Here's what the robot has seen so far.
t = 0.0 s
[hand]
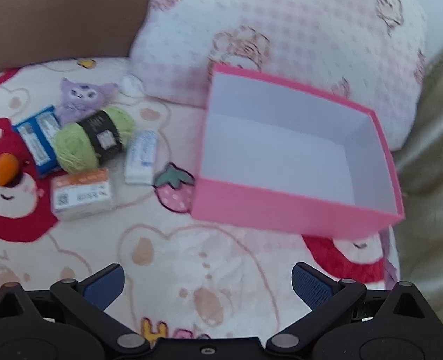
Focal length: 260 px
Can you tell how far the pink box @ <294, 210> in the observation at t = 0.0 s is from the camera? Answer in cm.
29.7
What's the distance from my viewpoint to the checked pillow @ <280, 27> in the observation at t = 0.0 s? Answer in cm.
39.5
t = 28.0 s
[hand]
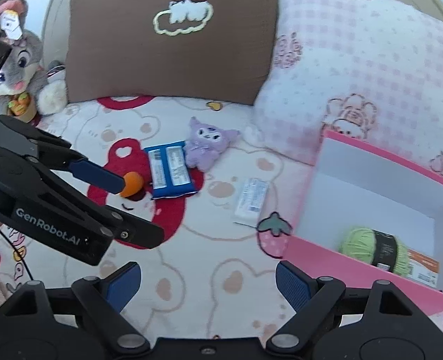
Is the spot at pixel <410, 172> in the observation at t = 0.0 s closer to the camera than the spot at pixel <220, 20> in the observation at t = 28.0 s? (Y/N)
N
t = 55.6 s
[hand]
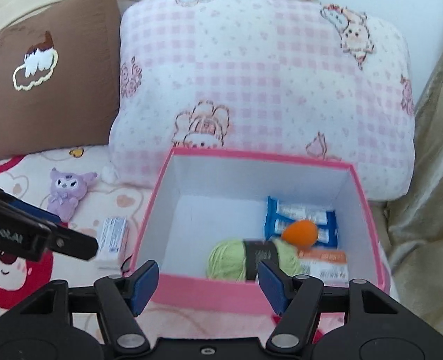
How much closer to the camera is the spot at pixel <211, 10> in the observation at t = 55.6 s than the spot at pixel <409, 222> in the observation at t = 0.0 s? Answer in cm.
19.1
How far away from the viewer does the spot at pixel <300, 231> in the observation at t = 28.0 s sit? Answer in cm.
41.3
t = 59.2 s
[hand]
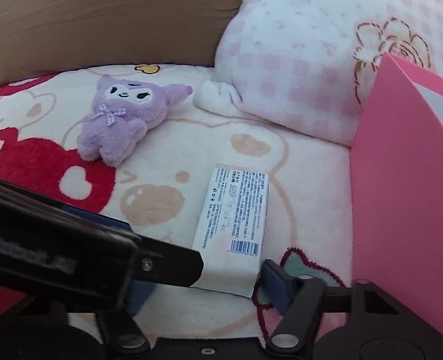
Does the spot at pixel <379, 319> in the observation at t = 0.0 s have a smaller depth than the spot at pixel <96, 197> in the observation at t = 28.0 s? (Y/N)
Y
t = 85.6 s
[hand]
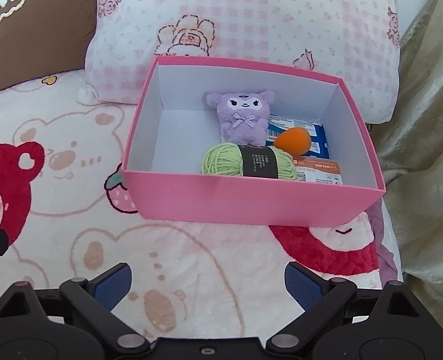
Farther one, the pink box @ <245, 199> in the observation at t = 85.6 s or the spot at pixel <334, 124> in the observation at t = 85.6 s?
spot at pixel <334, 124> in the observation at t = 85.6 s
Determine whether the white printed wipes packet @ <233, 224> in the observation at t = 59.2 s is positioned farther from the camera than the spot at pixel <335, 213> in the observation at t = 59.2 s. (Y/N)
N
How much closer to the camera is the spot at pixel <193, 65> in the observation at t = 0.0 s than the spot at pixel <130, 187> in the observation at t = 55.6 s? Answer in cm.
6.4
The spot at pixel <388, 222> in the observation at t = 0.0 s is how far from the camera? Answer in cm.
30.6
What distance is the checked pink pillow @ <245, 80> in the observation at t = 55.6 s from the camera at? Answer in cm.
42.9
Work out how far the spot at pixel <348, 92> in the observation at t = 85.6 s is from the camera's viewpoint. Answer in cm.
34.0
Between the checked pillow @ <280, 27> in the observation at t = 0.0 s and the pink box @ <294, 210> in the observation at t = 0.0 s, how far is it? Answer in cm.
32.0
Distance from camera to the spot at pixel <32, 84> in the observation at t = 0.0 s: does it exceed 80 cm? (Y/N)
N
